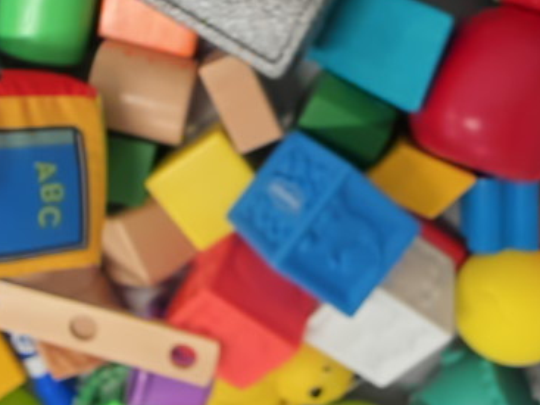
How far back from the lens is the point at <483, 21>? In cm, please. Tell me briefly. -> Around 31.3 centimetres.
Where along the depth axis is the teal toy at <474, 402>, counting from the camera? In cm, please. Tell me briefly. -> Somewhere near 38.6 centimetres.
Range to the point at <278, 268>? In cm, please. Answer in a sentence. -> The depth is 30.8 centimetres.
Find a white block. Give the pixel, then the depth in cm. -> <384, 329>, 35.9 centimetres
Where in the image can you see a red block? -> <239, 307>
